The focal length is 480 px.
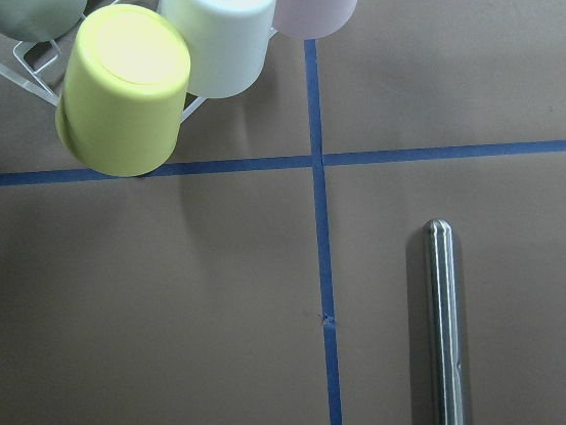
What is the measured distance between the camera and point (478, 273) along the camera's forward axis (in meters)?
0.397

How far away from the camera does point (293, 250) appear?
39.1 cm

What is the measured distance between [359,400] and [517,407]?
0.443 feet

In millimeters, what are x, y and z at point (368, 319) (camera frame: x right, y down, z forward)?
(71, 88, 391)

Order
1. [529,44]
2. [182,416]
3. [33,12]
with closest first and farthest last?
[33,12] < [182,416] < [529,44]

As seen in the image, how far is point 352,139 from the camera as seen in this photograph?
397 mm

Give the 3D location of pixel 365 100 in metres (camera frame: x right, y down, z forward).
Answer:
(0.069, -0.093, 0.399)

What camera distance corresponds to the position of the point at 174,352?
38.4 cm

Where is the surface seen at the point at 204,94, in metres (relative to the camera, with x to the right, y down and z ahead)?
(-0.050, -0.075, 0.307)

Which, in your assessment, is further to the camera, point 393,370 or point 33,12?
point 393,370

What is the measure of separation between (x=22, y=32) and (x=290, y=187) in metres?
0.214

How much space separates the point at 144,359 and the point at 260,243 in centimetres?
13.2

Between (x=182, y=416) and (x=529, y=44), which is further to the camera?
(x=529, y=44)

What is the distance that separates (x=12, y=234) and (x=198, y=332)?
6.57 inches

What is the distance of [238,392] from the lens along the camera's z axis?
384mm

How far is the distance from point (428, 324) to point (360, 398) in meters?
0.083

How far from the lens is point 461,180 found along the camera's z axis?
0.400 m

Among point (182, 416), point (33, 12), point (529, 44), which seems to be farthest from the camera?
point (529, 44)

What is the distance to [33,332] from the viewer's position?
1.244 ft

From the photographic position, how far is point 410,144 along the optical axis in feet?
1.309

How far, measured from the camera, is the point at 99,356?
14.99 inches

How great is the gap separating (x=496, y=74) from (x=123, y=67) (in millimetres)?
314
